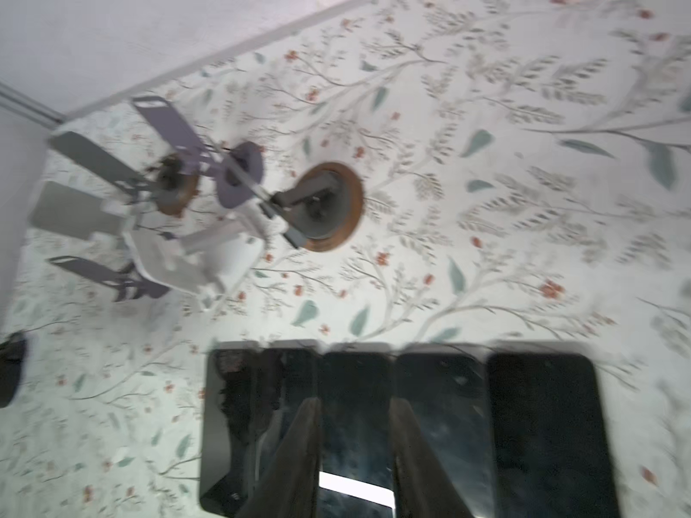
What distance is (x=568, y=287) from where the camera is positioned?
0.213 metres

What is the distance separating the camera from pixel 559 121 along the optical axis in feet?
0.767

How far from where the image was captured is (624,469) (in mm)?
184

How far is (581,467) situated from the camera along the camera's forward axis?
18.6 cm

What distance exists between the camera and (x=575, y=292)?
210 millimetres

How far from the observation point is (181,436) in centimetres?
34.4

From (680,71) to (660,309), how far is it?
6.69 inches

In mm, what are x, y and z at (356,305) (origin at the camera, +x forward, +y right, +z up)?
(282, 11, -42)

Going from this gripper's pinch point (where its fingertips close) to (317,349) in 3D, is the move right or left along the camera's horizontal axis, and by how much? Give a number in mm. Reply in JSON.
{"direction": "left", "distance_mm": 30}

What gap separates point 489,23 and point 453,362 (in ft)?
0.992

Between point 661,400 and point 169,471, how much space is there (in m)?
0.456

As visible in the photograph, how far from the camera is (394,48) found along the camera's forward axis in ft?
1.032

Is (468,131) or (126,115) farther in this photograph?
(126,115)

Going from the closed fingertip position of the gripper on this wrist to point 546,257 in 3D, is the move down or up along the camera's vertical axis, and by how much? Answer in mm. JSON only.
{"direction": "up", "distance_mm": 49}

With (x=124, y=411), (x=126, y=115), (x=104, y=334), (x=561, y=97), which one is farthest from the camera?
(x=126, y=115)

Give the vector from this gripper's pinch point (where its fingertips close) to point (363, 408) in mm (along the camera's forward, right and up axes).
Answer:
(157, 14, -73)

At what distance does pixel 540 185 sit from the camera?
23.2cm

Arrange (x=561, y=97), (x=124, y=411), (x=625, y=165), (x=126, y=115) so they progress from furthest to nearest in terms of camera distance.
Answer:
(x=126, y=115) → (x=124, y=411) → (x=561, y=97) → (x=625, y=165)

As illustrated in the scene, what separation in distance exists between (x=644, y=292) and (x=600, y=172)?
0.089 m

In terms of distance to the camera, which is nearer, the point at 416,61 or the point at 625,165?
the point at 625,165

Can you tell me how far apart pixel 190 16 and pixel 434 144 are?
0.424m

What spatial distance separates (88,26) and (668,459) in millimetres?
807

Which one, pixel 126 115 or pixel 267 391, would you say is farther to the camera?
pixel 126 115

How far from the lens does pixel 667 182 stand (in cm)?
19.8

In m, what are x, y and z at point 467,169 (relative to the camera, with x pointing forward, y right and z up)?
(0.259, 0.112, 0.077)

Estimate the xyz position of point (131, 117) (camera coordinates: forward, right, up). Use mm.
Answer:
(517, -375, 233)

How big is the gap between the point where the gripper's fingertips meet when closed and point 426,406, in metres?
0.162
